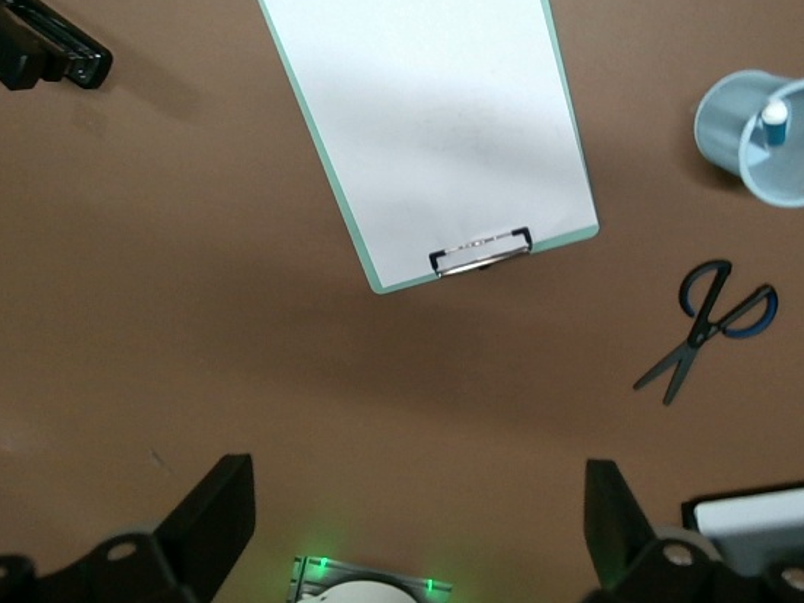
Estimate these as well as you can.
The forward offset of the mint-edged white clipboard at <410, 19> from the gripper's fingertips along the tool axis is 31.9 centimetres.
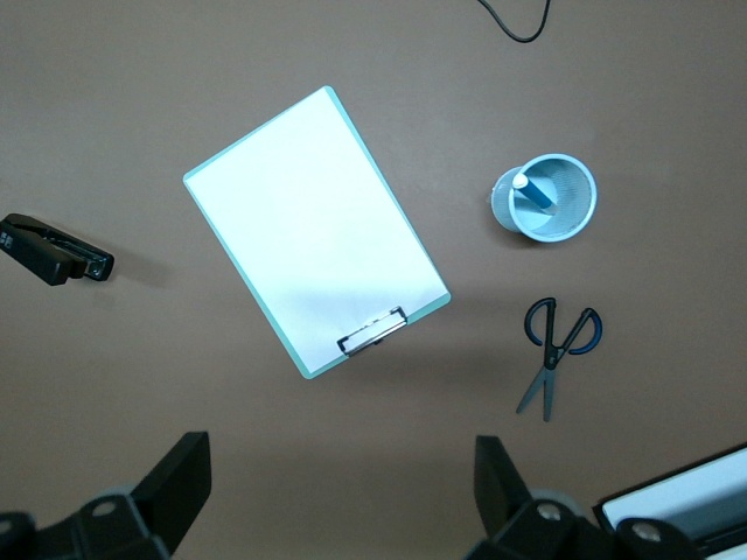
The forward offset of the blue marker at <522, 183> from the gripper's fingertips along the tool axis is 29.2 centimetres.
